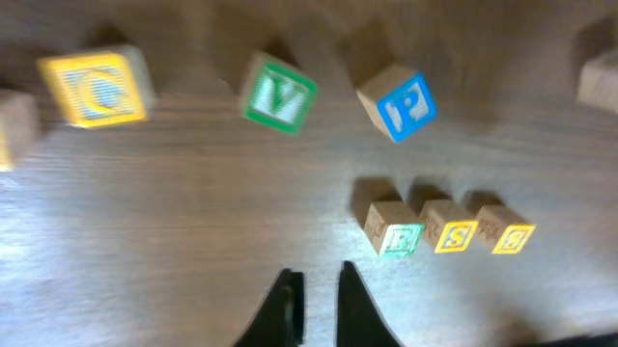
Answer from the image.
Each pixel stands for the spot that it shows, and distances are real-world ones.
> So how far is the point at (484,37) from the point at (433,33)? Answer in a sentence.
The segment joining the point at (484,37) and the point at (433,33) has a length of 3.9cm.
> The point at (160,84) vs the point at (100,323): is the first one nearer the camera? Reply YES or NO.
YES.
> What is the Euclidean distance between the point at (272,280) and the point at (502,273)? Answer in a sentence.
The vector from the point at (272,280) to the point at (502,273) has a length of 25.6cm.
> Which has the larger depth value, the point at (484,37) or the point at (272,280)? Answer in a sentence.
Depth comparison of the point at (484,37) and the point at (272,280): the farther is the point at (272,280).
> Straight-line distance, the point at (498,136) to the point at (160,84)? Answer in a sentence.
The actual distance between the point at (498,136) and the point at (160,84) is close to 24.3cm.
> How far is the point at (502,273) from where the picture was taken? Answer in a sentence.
The camera depth at the point at (502,273) is 34.1cm.
